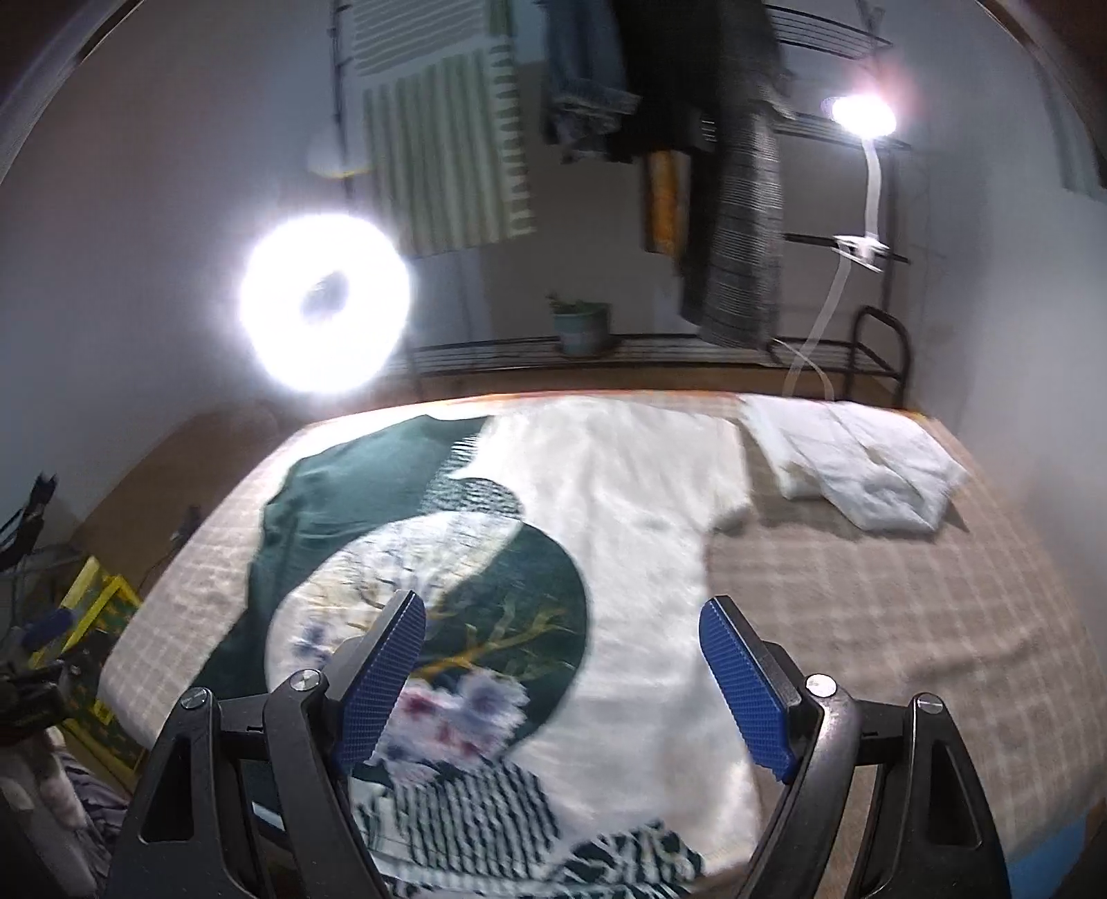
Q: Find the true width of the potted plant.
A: approximately 13.8 centimeters
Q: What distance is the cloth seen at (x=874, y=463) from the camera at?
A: approximately 39.7 centimeters
